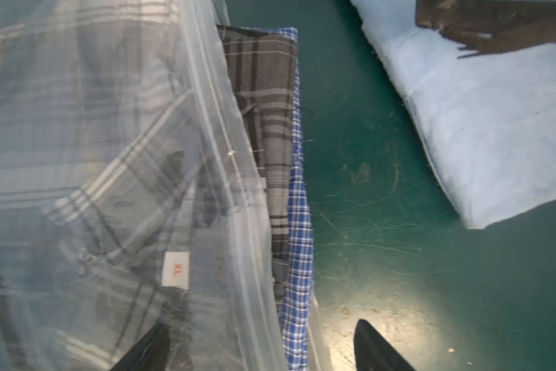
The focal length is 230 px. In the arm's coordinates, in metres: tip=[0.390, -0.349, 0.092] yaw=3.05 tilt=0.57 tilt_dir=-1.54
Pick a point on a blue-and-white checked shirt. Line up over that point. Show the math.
Blue-and-white checked shirt: at (300, 223)
Spot straight below the gripper: (265, 286)
Offset right in the image ≈ 0.021 m
Offset up in the image ≈ 0.030 m
Image right, in the arm's axes = (cos(yaw), sin(yaw)) = (cos(3.05), sin(3.05)) = (-0.996, 0.091)
Image up, in the arm's axes = (-sin(yaw), cos(yaw)) = (-0.091, -0.996)
Move = offset right × image right + offset up × image up = 0.021 × (-0.996, 0.091) + 0.030 × (-0.091, -0.996) = (-0.024, -0.028) m
Goal = tip + move = (0.390, -0.349) + (-0.024, -0.028) = (0.366, -0.377) m
Length of the move = √((-0.024)² + (-0.028)²) = 0.037 m
Already lined up (within 0.02 m)? 0.037 ≥ 0.02, so no
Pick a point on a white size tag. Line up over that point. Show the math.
White size tag: at (175, 268)
Spot straight below the gripper: (265, 286)
Offset right in the image ≈ -0.054 m
Offset up in the image ≈ 0.006 m
Image right, in the arm's axes = (cos(yaw), sin(yaw)) = (cos(3.05), sin(3.05)) = (-0.996, 0.091)
Image up, in the arm's axes = (-sin(yaw), cos(yaw)) = (-0.091, -0.996)
Move = offset right × image right + offset up × image up = -0.054 × (-0.996, 0.091) + 0.006 × (-0.091, -0.996) = (0.053, -0.011) m
Goal = tip + move = (0.390, -0.349) + (0.053, -0.011) = (0.443, -0.360) m
Length of the move = √(0.053² + (-0.011)²) = 0.054 m
Already lined up (within 0.02 m)? 0.054 ≥ 0.02, so no
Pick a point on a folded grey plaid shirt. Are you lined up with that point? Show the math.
Folded grey plaid shirt: at (266, 92)
Spot straight below the gripper: (265, 286)
Offset right in the image ≈ 0.000 m
Offset up in the image ≈ 0.106 m
Image right, in the arm's axes = (cos(yaw), sin(yaw)) = (cos(3.05), sin(3.05)) = (-0.996, 0.091)
Image up, in the arm's axes = (-sin(yaw), cos(yaw)) = (-0.091, -0.996)
Move = offset right × image right + offset up × image up = 0.000 × (-0.996, 0.091) + 0.106 × (-0.091, -0.996) = (-0.010, -0.106) m
Goal = tip + move = (0.390, -0.349) + (-0.010, -0.106) = (0.380, -0.455) m
Length of the move = √((-0.010)² + (-0.106)²) = 0.106 m
Lined up (within 0.02 m)? 0.106 ≥ 0.02, so no
